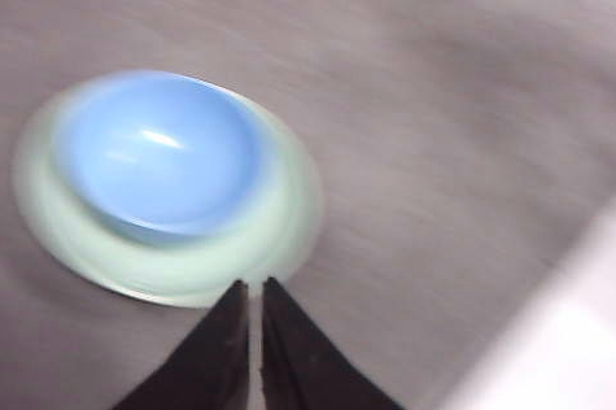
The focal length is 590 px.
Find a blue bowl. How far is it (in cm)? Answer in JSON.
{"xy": [161, 151], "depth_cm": 46.2}
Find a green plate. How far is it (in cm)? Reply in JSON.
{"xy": [187, 274], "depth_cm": 39.8}
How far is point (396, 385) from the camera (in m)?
0.380
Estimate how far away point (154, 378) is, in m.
0.084
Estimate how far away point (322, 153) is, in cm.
49.7
